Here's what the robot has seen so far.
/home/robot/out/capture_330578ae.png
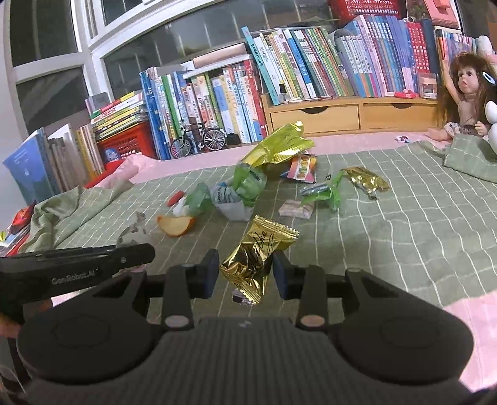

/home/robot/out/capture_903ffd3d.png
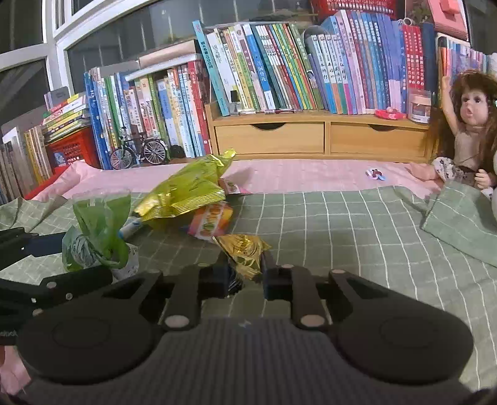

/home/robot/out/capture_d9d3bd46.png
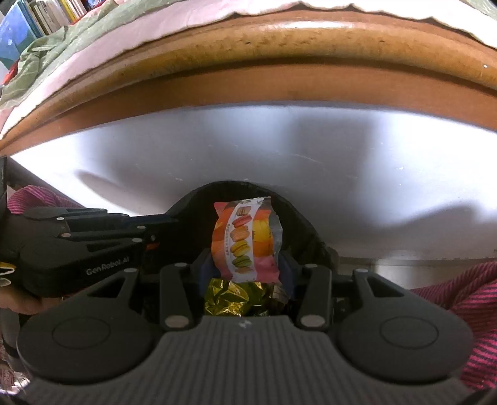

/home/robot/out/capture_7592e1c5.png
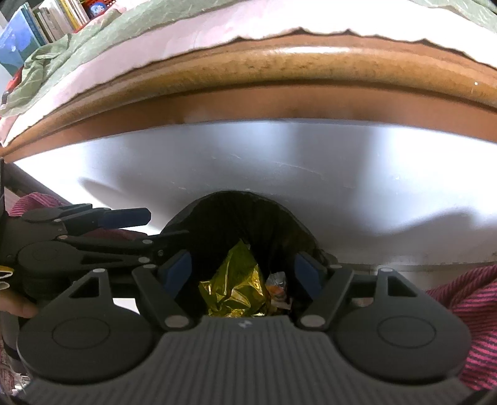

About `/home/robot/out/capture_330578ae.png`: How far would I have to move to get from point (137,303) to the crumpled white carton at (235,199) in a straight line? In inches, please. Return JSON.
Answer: {"result_in": 9.1}
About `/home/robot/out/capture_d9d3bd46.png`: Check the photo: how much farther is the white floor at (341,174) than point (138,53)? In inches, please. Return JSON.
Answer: {"result_in": 5.5}
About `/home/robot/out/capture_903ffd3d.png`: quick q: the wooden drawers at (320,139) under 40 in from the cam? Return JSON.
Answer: {"result": true}
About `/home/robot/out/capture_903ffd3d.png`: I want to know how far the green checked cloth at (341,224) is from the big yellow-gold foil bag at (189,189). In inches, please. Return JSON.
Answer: {"result_in": 7.5}
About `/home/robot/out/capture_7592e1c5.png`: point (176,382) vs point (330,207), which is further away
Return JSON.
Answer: {"result": "point (330,207)"}
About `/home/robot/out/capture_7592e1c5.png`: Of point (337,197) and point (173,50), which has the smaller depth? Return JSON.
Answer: {"result": "point (173,50)"}
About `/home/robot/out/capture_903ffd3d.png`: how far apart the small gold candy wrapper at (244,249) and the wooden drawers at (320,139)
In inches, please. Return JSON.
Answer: {"result_in": 15.4}
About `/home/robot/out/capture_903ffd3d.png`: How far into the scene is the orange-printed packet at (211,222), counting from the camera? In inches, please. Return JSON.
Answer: {"result_in": 10.4}
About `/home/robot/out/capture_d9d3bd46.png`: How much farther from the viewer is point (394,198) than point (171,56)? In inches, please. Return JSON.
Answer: {"result_in": 6.3}
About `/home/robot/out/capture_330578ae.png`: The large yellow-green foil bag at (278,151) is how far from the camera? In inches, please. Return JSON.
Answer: {"result_in": 13.1}
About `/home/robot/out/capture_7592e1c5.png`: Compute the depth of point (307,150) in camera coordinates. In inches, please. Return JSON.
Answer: {"result_in": 8.8}
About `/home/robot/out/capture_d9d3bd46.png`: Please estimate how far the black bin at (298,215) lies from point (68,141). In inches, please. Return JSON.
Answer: {"result_in": 15.4}
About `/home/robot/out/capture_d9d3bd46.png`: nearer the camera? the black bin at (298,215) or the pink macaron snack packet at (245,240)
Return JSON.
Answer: {"result": "pink macaron snack packet"}
